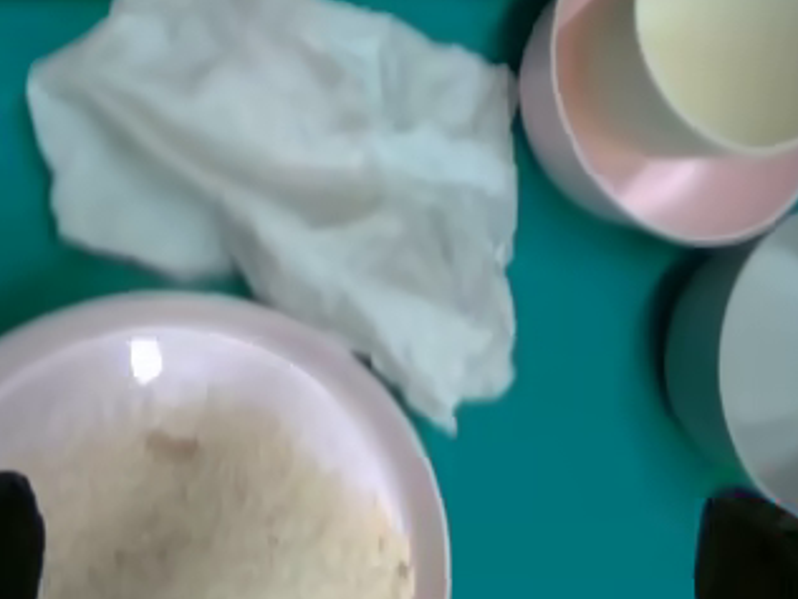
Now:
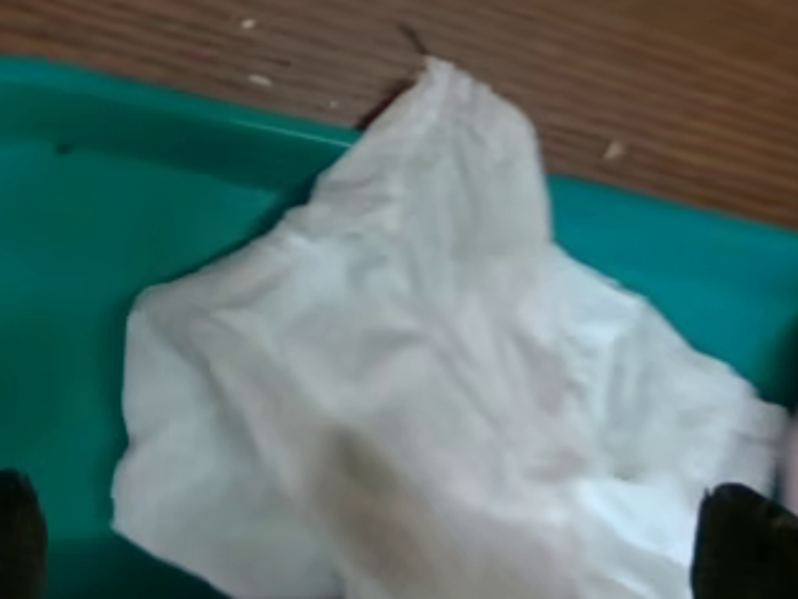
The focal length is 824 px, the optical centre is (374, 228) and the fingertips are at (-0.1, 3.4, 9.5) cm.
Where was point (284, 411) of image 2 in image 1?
[152, 119]
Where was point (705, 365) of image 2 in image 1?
[444, 49]
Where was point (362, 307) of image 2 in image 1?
[181, 48]
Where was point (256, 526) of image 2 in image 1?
[156, 207]
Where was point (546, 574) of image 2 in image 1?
[356, 190]
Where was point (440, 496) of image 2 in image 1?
[271, 156]
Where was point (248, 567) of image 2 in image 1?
[161, 241]
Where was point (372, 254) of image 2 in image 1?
[178, 14]
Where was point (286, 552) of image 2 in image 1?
[182, 225]
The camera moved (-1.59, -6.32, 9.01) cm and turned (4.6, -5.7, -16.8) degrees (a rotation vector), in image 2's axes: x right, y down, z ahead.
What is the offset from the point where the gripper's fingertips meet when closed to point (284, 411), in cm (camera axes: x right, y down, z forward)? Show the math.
Match in image 1: (152, 119)
Lens distortion: small
With the camera's turn undone = (152, 119) rotated by (-4.6, 5.7, 16.8) degrees = (269, 140)
Shift in y = 140 - 411 = -271 px
Pixels from centre = 140 - 228 = -88 px
Depth = (focal length · move down - pixels from centre · move ahead) / shift = (824 · (-6.32) - (-88) · 9.01) / (-271) = (-5207.68 - (-792.88)) / (-271) = -4414.8 / (-271) = 16.3 cm
Right of the camera = (x - centre x) · depth / focal length = (284 - 374) · 16.3 / 824 = -1.8 cm
Down from the camera = (y - centre y) · depth / focal length = (411 - 228) · 16.3 / 824 = 3.6 cm
Offset = (right, down, depth) - fingertips = (-1.8, 3.6, 16.3) - (-0.1, 3.4, 9.5) = (-1.7, 0.2, 6.8) cm
Between the fingers? no
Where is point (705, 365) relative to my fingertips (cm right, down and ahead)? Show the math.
Match in image 1: (444, 49)
Lens distortion: small
With the camera's turn undone = (444, 49) rotated by (-4.6, 5.7, 16.8) degrees = (565, 154)
Shift in y = 154 - 365 = -211 px
Pixels from centre = 154 - 228 = -74 px
Depth = (focal length · move down - pixels from centre · move ahead) / shift = (824 · (-6.32) - (-74) · 9.01) / (-211) = (-5207.68 - (-666.74)) / (-211) = -4540.94 / (-211) = 21.5 cm
Right of the camera = (x - centre x) · depth / focal length = (705 - 374) · 21.5 / 824 = 8.6 cm
Down from the camera = (y - centre y) · depth / focal length = (365 - 228) · 21.5 / 824 = 3.6 cm
Offset = (right, down, depth) - fingertips = (8.6, 3.6, 21.5) - (-0.1, 3.4, 9.5) = (8.7, 0.2, 12.0) cm
Between the fingers? no
